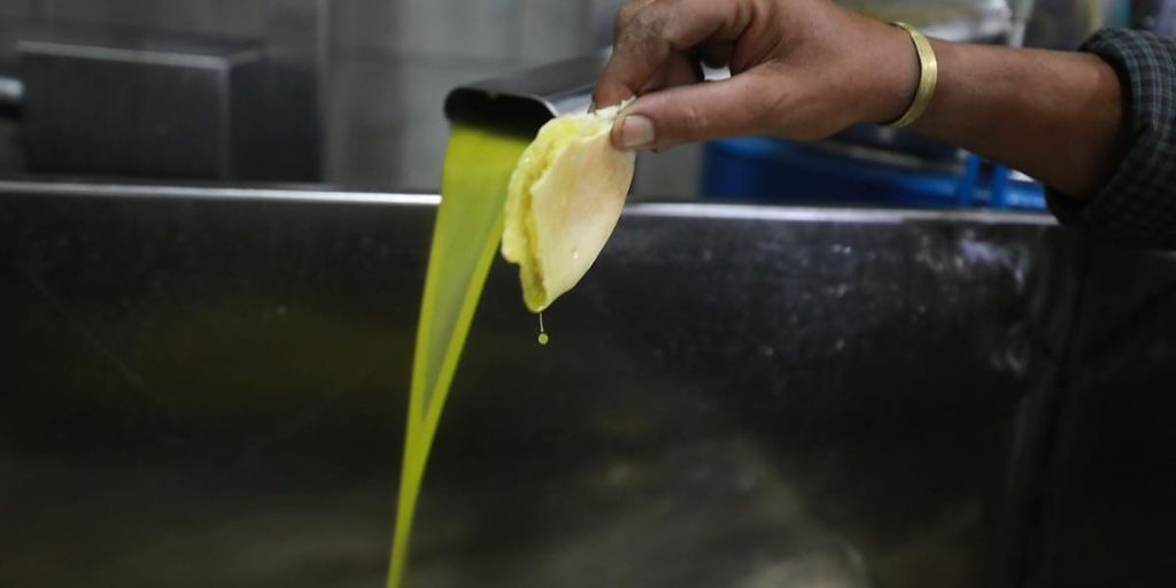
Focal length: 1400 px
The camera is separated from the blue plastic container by 1355mm.
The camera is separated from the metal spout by 827mm.
